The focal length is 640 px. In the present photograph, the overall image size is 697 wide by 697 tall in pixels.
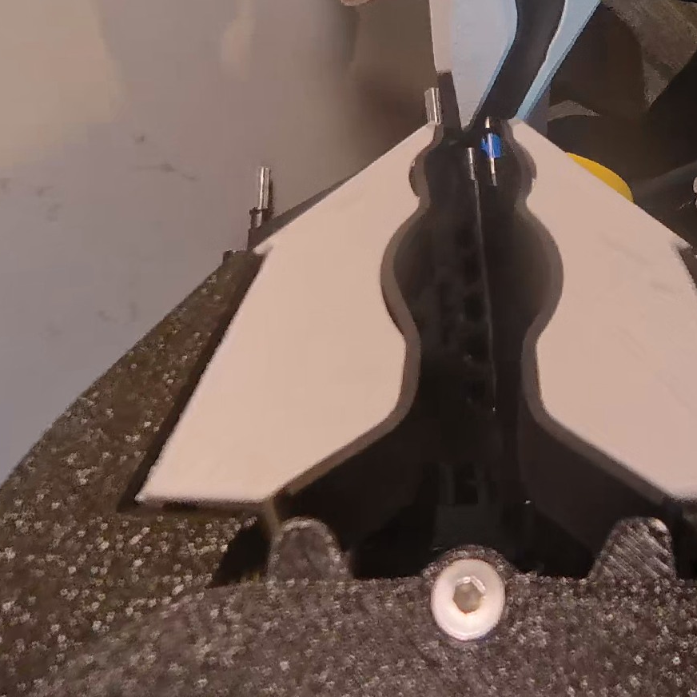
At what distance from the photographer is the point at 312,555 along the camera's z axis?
6.6 centimetres

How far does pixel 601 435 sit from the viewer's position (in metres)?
0.069

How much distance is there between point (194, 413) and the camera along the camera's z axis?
0.264ft

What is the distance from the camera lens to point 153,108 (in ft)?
0.670
